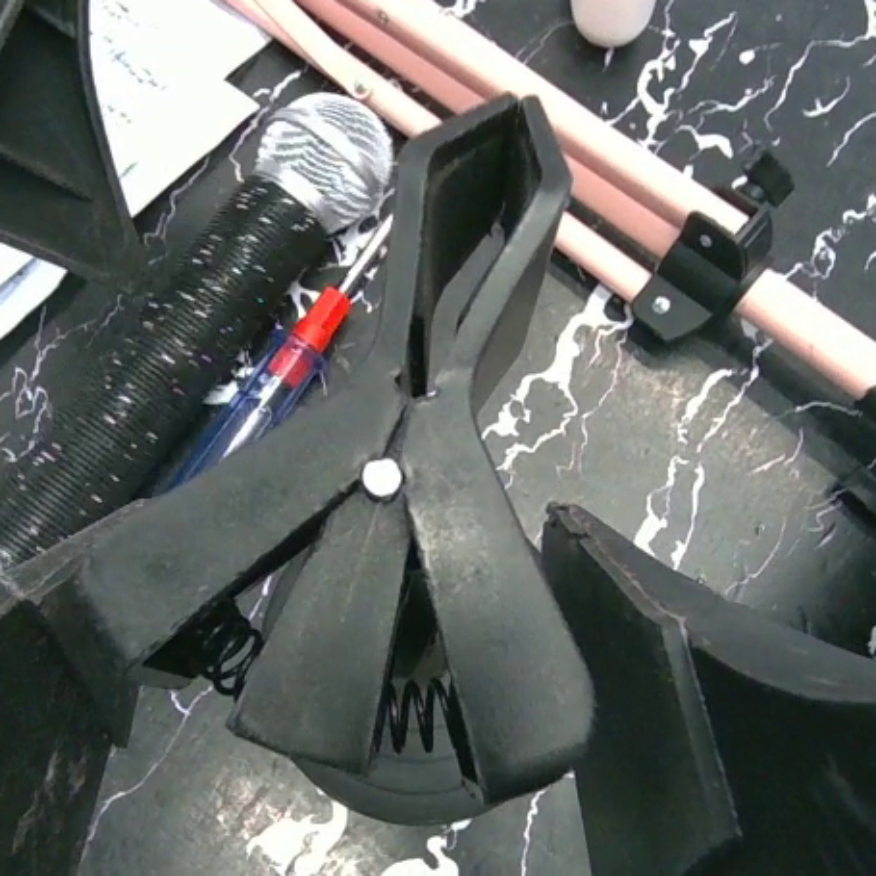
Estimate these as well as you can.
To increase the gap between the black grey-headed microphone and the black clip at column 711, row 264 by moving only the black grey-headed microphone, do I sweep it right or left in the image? left
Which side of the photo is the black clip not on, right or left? left
